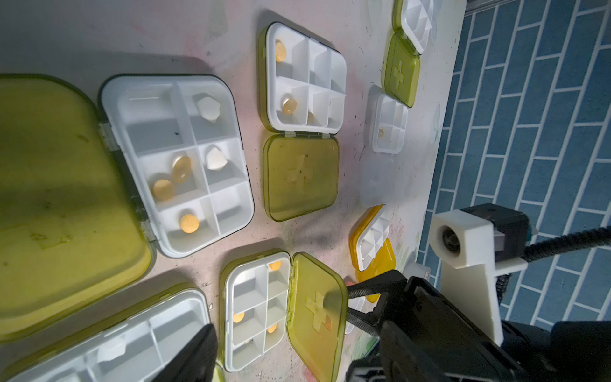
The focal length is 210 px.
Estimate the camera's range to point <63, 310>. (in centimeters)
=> Roughly 10.9cm.
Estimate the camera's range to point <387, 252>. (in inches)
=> Roughly 15.3in.
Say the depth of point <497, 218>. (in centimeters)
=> Roughly 12.3cm.
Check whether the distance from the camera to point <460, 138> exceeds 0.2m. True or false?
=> True.
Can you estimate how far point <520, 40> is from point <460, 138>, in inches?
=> Roughly 8.2in.
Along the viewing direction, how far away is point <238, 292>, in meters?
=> Roughly 0.186m.
